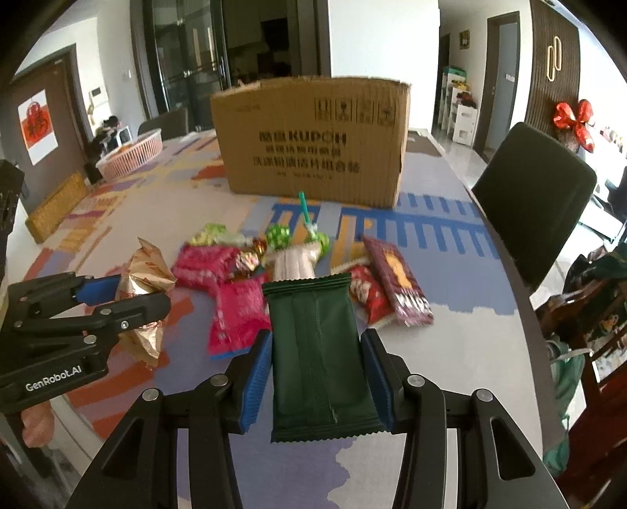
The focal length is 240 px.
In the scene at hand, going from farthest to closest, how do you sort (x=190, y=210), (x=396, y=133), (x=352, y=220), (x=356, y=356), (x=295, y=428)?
(x=190, y=210) → (x=352, y=220) → (x=396, y=133) → (x=356, y=356) → (x=295, y=428)

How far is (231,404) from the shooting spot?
65 mm

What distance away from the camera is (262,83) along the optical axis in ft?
0.979

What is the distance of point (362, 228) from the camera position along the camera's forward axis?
0.838 ft

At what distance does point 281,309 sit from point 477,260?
0.211m

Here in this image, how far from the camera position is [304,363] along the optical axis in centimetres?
10.3

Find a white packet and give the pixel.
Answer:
[294, 262]

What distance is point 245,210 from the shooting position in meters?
0.291

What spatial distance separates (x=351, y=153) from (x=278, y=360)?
0.214 meters

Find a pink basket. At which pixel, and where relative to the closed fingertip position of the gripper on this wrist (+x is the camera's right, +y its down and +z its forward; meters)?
(131, 155), offset (-0.525, -0.360, 0.345)

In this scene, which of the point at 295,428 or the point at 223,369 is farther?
the point at 223,369

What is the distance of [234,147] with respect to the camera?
0.260m

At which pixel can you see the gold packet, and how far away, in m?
(147, 274), 0.122 m

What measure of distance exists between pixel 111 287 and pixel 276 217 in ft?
0.642

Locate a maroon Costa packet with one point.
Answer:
[396, 282]

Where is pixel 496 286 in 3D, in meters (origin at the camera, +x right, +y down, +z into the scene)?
(0.178, 0.016, 0.192)

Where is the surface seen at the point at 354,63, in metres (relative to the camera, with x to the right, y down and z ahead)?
(0.200, -1.111, 0.934)

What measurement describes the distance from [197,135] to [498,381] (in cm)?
93.0

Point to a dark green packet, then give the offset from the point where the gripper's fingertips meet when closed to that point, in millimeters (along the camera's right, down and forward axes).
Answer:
[318,352], offset (-1, 2, -23)

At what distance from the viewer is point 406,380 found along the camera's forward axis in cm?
7.2

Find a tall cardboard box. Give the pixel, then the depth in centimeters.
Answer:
(314, 145), 23.5 centimeters

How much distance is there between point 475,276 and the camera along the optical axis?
0.661ft

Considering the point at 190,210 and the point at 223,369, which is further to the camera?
the point at 190,210
